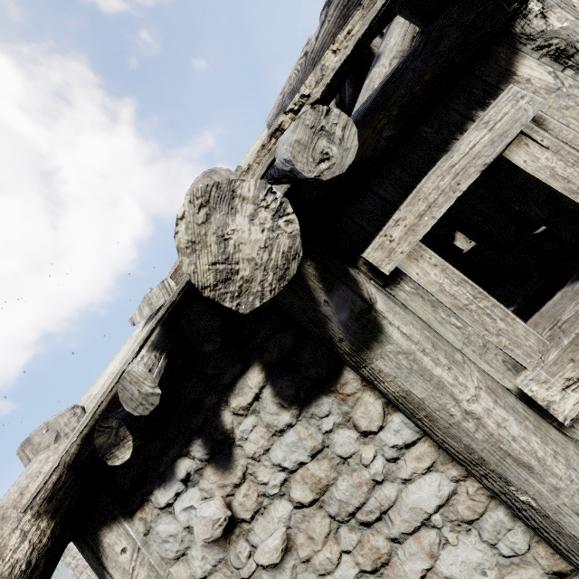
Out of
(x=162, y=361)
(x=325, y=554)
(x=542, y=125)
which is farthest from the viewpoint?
(x=325, y=554)

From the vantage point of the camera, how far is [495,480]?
1609 millimetres

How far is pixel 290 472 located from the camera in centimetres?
201

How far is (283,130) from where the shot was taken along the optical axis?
145 cm

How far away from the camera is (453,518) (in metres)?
1.74

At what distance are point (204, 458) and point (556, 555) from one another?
86.3 inches

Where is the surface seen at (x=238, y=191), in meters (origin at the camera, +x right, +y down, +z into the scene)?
(-0.21, -0.41, 1.21)

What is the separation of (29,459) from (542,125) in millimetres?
4409

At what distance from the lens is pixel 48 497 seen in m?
2.00

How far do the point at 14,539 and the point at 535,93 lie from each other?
13.7ft

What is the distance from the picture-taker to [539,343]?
5.77 feet

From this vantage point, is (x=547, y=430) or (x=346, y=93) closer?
(x=547, y=430)

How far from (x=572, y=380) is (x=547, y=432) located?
1.08ft

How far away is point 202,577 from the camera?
213cm

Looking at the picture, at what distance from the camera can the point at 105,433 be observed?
192cm

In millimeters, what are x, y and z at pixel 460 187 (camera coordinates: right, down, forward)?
(1062, -634, 1804)

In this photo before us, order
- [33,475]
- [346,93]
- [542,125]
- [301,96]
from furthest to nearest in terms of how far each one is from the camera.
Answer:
[346,93] → [33,475] → [542,125] → [301,96]

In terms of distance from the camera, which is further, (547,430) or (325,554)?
(325,554)

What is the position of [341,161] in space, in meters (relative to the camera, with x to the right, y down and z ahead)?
(0.19, -0.46, 1.04)

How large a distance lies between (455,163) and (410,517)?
2.22m

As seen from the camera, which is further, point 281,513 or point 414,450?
point 281,513

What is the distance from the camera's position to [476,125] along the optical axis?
1797 millimetres

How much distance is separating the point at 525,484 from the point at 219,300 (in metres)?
1.87
